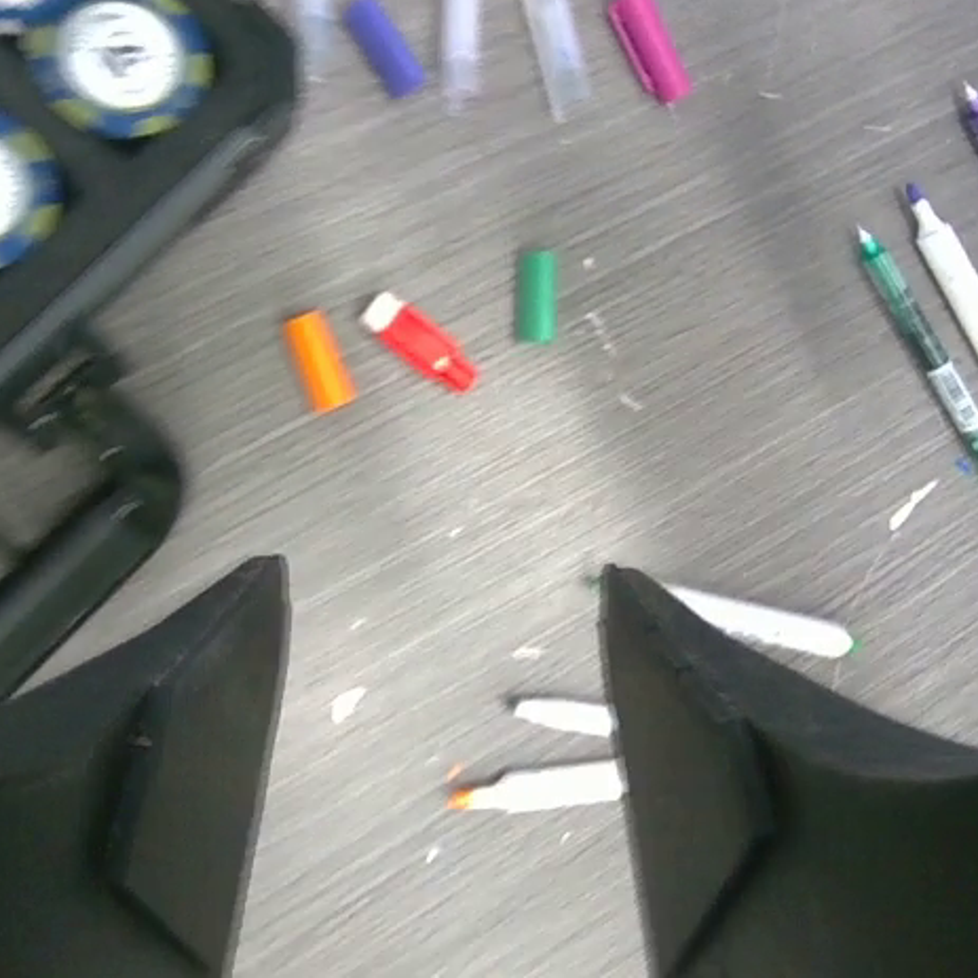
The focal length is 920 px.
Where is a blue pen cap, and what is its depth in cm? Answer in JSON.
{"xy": [385, 47], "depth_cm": 28.4}
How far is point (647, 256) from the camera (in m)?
0.32
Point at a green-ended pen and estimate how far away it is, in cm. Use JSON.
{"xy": [888, 279], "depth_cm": 34.2}
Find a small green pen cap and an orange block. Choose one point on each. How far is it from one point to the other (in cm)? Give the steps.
Small green pen cap: pixel (533, 260), depth ≈ 30.3 cm
Orange block: pixel (322, 370), depth ≈ 28.6 cm
Offset in the image plane ≈ 7.8 cm
Depth offset = 30.3 - 28.6 = 1.7 cm
Distance = sqrt(offset in the image plane^2 + depth offset^2) = sqrt(7.8^2 + 1.7^2) = 8.0 cm
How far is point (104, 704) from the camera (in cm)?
8.6
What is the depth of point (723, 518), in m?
0.34
